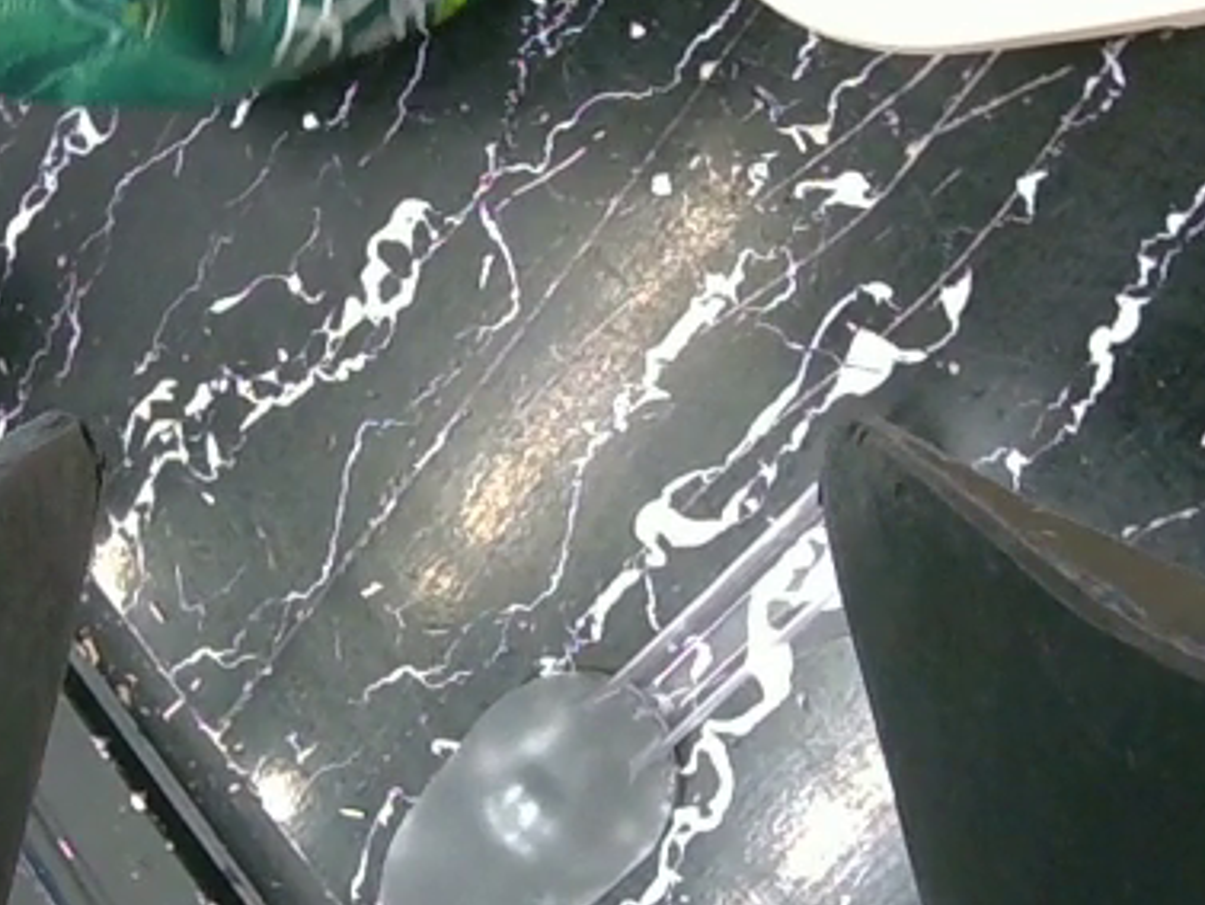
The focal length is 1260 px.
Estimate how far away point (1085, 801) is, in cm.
8.7
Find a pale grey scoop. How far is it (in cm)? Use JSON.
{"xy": [554, 797], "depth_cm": 37.7}
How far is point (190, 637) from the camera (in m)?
0.460
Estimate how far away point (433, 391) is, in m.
0.414
